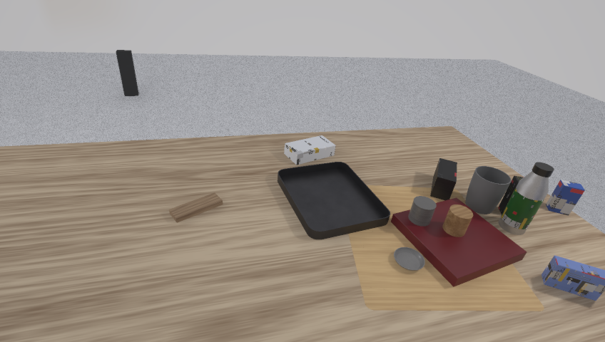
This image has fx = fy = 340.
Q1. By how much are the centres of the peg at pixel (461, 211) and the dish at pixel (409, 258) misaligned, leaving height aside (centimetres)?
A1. 12

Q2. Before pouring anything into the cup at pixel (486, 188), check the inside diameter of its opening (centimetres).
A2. 6

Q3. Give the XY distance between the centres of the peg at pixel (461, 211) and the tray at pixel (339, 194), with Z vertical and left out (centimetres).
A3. 24

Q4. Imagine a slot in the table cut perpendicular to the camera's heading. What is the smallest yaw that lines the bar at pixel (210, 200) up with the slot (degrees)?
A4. 41

